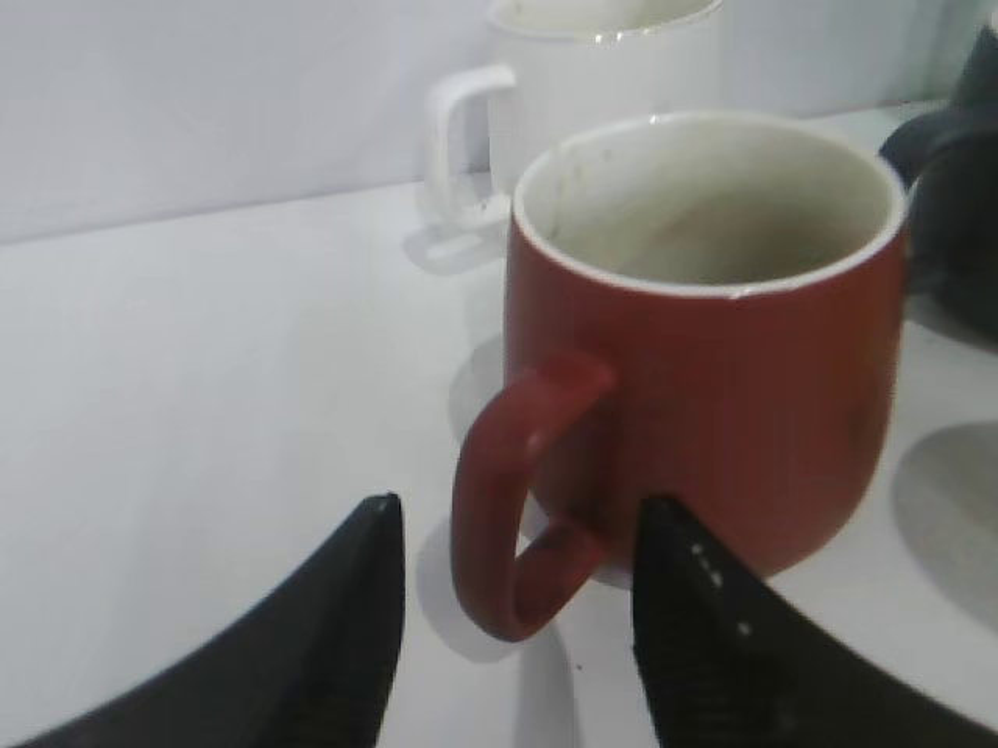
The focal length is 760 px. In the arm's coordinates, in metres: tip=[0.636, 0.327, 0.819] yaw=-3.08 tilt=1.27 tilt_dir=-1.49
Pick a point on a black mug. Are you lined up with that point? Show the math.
Black mug: at (944, 151)
Spot straight below the gripper: (528, 732)
Error right in the picture: about 0.114 m
Error up in the picture: about 0.121 m
Picture right, in the arm's axes = (cos(yaw), sin(yaw)) = (cos(-3.08), sin(-3.08)) = (-0.998, -0.062)
Picture up, in the arm's axes = (-sin(yaw), cos(yaw)) = (0.062, -0.998)
Move = error right * picture right + error up * picture up = 0.114 * (-0.998, -0.062) + 0.121 * (0.062, -0.998) = (-0.106, -0.128) m
New position = tip + move = (0.636, 0.327) + (-0.106, -0.128) = (0.530, 0.199) m
Distance to move = sqrt((-0.106)^2 + (-0.128)^2) = 0.166 m
Lined up (within 0.02 m)? 0.166 >= 0.02, so no
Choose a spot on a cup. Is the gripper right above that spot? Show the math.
Cup: at (577, 66)
Spot straight below the gripper: (528, 732)
Error right in the picture: about 0.021 m
Error up in the picture: about 0.166 m
Picture right, in the arm's axes = (cos(yaw), sin(yaw)) = (cos(-3.08), sin(-3.08)) = (-0.998, -0.062)
Picture up, in the arm's axes = (-sin(yaw), cos(yaw)) = (0.062, -0.998)
Move = error right * picture right + error up * picture up = 0.021 * (-0.998, -0.062) + 0.166 * (0.062, -0.998) = (-0.011, -0.167) m
New position = tip + move = (0.636, 0.327) + (-0.011, -0.167) = (0.625, 0.160) m
Distance to move = sqrt((-0.011)^2 + (-0.167)^2) = 0.167 m
Lined up (within 0.02 m)? 0.167 >= 0.02, so no
